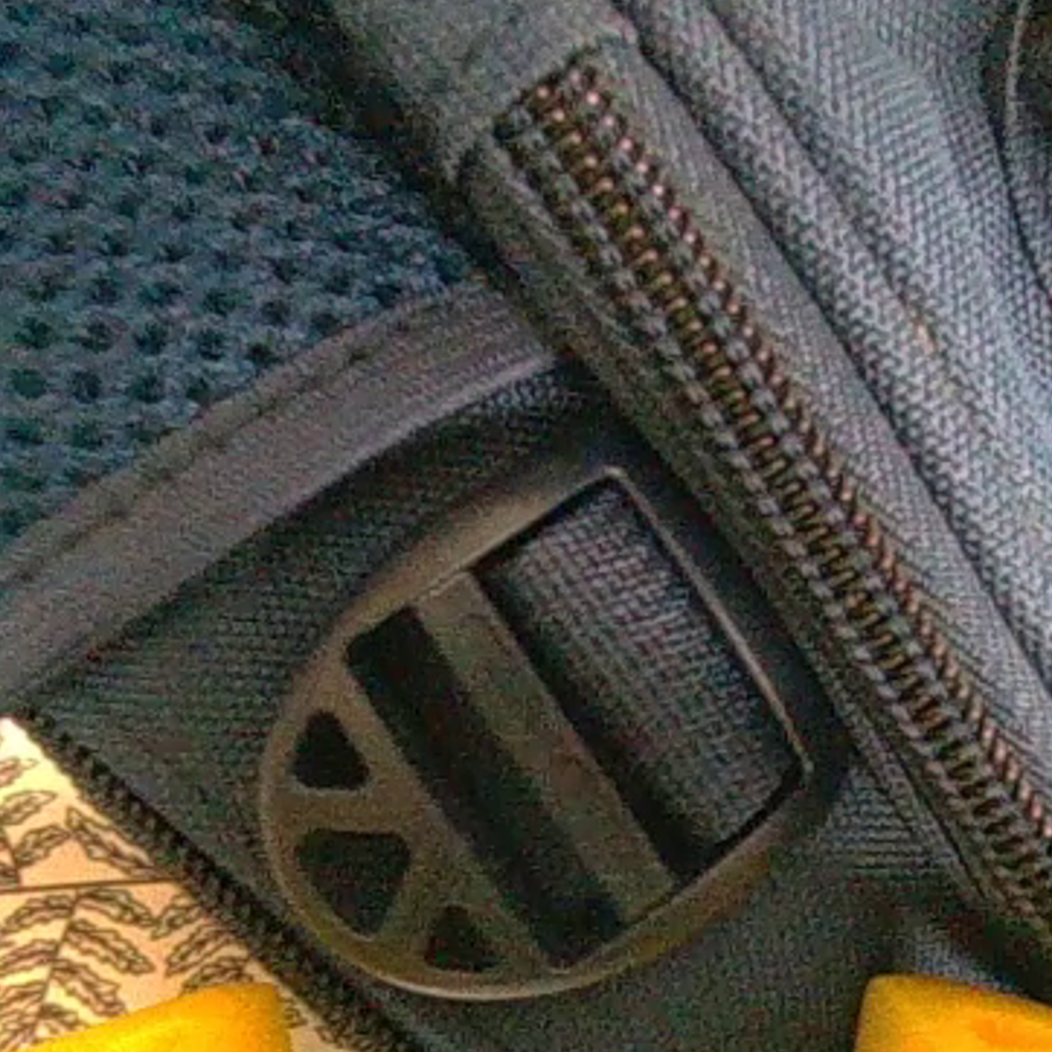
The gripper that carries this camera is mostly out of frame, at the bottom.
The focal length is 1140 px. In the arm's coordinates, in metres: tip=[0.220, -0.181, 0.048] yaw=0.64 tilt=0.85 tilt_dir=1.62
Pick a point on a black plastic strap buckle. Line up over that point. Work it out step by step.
Black plastic strap buckle: at (527, 771)
Spot straight below the gripper: (584, 1029)
Error right in the image ≈ -0.014 m
Error up in the image ≈ 0.020 m
Image right, in the arm's axes = (cos(yaw), sin(yaw)) = (cos(0.64), sin(0.64)) = (0.802, 0.597)
Image up, in the arm's axes = (-sin(yaw), cos(yaw)) = (-0.597, 0.802)
Move = error right × image right + error up × image up = -0.014 × (0.802, 0.597) + 0.020 × (-0.597, 0.802) = (-0.023, 0.008) m
New position = tip + move = (0.220, -0.181) + (-0.023, 0.008) = (0.197, -0.173) m
Length of the move = √((-0.023)² + 0.008²) = 0.024 m
Lined up before moving (within 0.02 m)? 0.024 ≥ 0.02, so no
